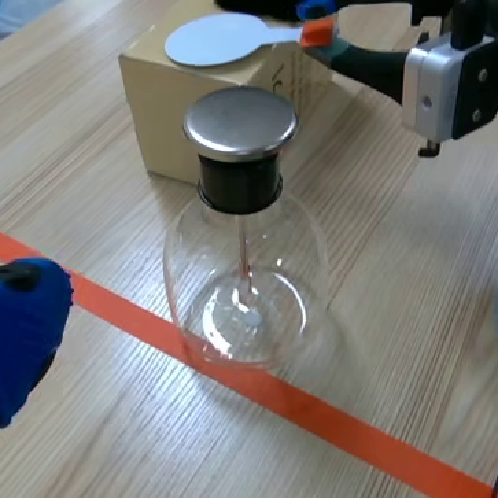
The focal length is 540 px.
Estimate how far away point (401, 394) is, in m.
0.308
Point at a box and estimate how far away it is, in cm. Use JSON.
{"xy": [161, 87], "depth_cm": 36.3}
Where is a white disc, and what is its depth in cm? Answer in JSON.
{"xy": [221, 39], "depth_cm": 35.6}
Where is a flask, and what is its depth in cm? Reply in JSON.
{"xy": [243, 254], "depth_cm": 26.6}
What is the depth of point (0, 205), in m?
0.427
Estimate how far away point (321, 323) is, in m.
0.340
